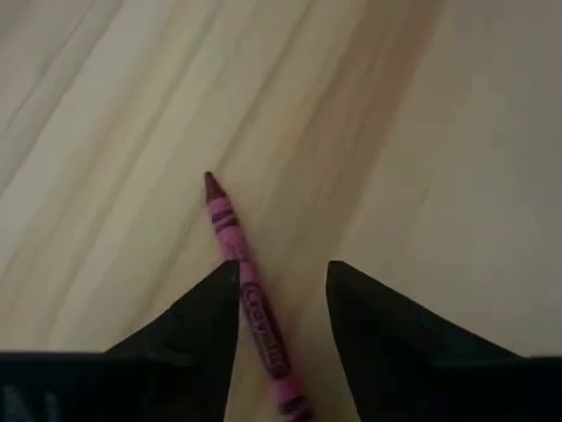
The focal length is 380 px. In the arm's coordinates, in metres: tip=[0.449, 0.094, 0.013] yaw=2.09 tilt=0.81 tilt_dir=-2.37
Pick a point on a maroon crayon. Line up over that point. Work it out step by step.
Maroon crayon: pixel (226, 229)
Going straight down, the gripper lands at: (293, 289)
Offset right in the picture ≈ -0.021 m
Offset up in the picture ≈ 0.020 m
Picture right, in the arm's axes = (cos(yaw), sin(yaw)) = (cos(2.09), sin(2.09)) = (-0.496, 0.868)
Picture up, in the arm's axes = (-sin(yaw), cos(yaw)) = (-0.868, -0.496)
Move = offset right * picture right + offset up * picture up = -0.021 * (-0.496, 0.868) + 0.020 * (-0.868, -0.496) = (-0.007, -0.028) m
Target = tip + move = (0.449, 0.094) + (-0.007, -0.028) = (0.442, 0.066) m
Distance to move = sqrt((-0.007)^2 + (-0.028)^2) = 0.029 m
Lined up to begin with (within 0.02 m)? 0.029 >= 0.02, so no
